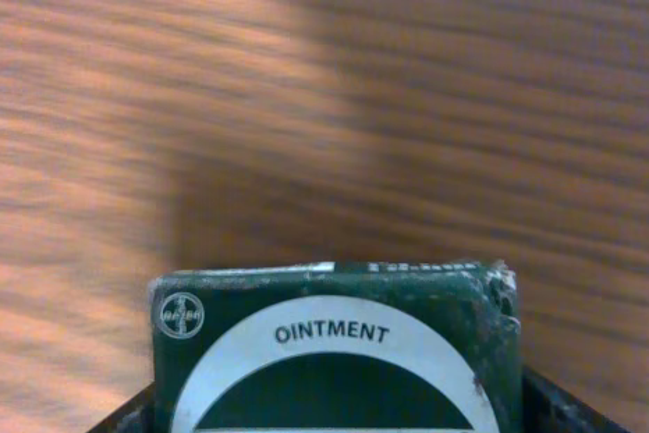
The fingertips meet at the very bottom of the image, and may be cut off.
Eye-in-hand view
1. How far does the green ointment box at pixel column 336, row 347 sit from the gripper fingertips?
3.0 centimeters
